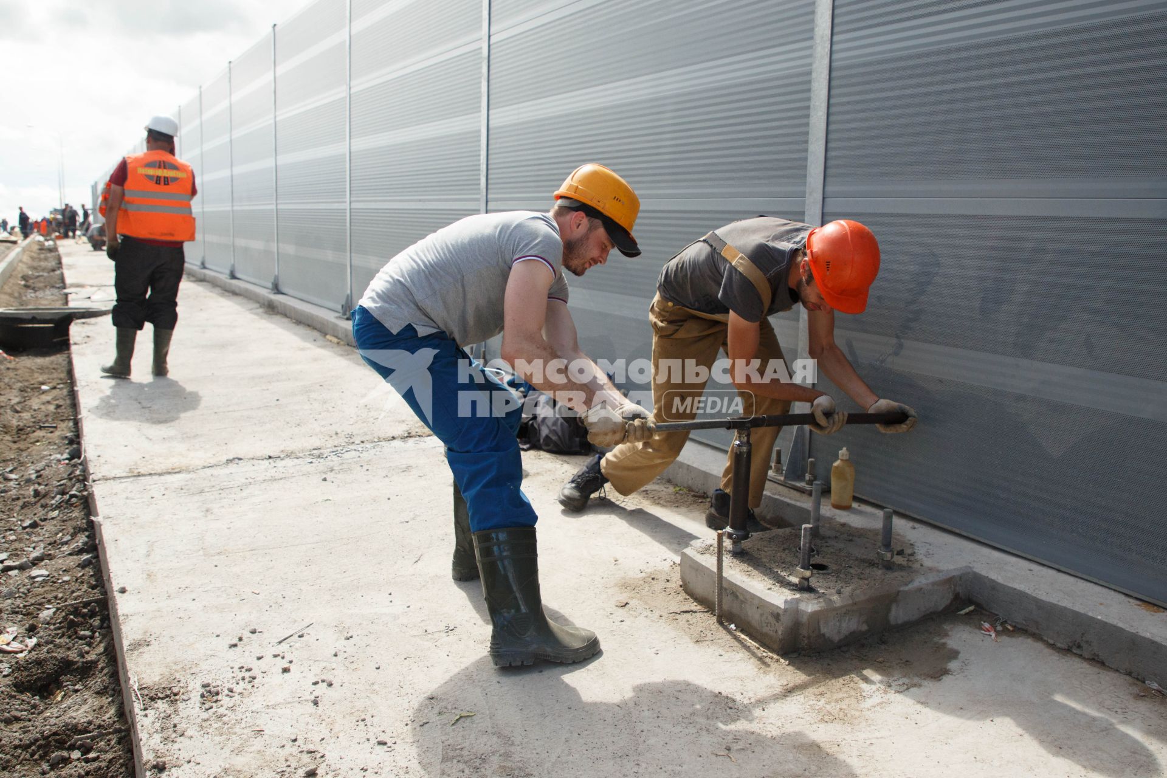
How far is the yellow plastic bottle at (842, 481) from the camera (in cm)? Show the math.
Endpoints: (843, 447), (843, 509)
True span: about 28.9 cm
Span in pixels = 509 - 447 = 62 px
Focal length: about 830 px
Distance = focal length * true span / span in pixels = 830 * 28.9 / 62 = 386.9 cm
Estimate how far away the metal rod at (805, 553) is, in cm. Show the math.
Endpoints: (805, 523), (804, 590)
True span: about 24.1 cm
Span in pixels = sqrt((805 - 804)^2 + (590 - 523)^2) = 67 px
Distance = focal length * true span / span in pixels = 830 * 24.1 / 67 = 298.6 cm
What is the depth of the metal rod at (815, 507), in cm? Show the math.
Endpoints: (818, 479), (813, 535)
True span: about 22.6 cm
Span in pixels = sqrt((818 - 813)^2 + (535 - 479)^2) = 56 px
Distance = focal length * true span / span in pixels = 830 * 22.6 / 56 = 335.0 cm
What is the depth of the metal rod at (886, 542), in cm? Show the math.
Endpoints: (886, 508), (886, 569)
True span: about 23.8 cm
Span in pixels = 569 - 508 = 61 px
Distance = focal length * true span / span in pixels = 830 * 23.8 / 61 = 323.8 cm
